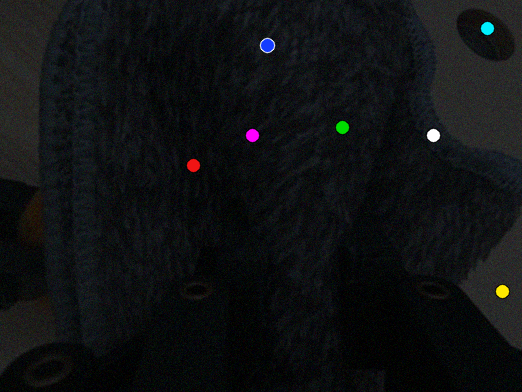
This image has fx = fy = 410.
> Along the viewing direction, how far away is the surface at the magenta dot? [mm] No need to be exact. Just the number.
81
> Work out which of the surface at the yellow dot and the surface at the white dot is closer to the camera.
surface at the white dot
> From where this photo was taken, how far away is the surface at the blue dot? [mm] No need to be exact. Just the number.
80
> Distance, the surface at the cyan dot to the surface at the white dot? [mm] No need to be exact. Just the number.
291
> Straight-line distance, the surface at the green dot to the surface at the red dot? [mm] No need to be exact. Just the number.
33
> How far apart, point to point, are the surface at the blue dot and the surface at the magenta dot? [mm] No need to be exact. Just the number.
18
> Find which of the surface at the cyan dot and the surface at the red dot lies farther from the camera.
surface at the cyan dot
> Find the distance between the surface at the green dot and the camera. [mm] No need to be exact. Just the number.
81
